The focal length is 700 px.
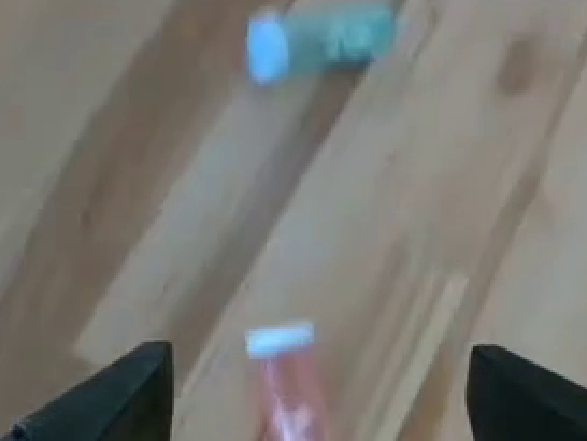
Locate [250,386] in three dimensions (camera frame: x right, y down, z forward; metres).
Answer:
(-0.017, 0.066, 0.272)

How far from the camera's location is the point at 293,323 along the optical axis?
0.927 ft

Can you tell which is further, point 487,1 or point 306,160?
point 487,1

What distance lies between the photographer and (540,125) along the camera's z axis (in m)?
0.341

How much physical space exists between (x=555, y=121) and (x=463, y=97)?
0.164ft

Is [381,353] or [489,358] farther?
[381,353]

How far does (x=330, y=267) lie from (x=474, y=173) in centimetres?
8.5

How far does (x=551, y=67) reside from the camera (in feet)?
1.152

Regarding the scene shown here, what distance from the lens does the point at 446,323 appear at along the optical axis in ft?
0.992

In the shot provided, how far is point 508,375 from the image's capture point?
9.2 centimetres

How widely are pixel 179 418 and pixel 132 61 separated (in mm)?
147

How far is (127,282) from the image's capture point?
0.268 m

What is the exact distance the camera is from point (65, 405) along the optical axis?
3.12 inches

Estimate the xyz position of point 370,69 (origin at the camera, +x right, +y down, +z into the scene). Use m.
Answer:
(0.035, -0.068, 0.322)

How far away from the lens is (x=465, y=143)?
1.071 feet

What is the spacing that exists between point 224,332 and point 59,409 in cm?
19.7

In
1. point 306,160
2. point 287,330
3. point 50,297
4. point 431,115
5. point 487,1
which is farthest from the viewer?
point 487,1

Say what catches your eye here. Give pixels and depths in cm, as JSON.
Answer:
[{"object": "pink bottle", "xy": [293, 416], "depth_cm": 27.4}]
